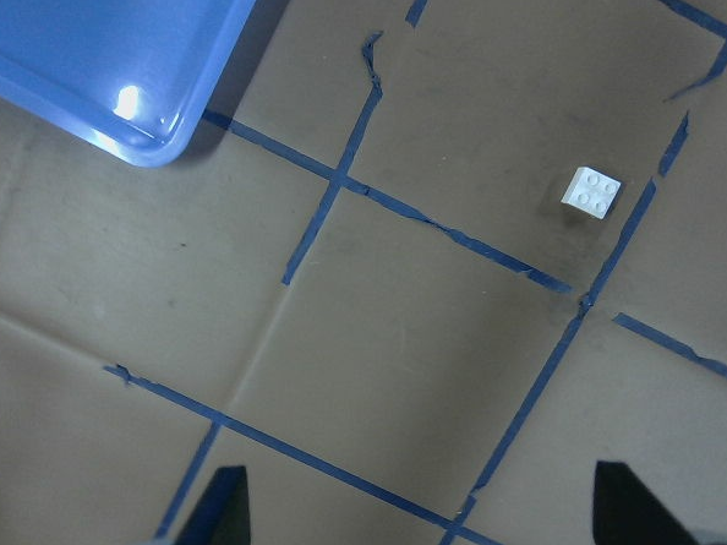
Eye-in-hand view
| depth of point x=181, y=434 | 0.520 m |
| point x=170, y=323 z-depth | 0.503 m |
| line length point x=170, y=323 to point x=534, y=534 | 0.382 m |
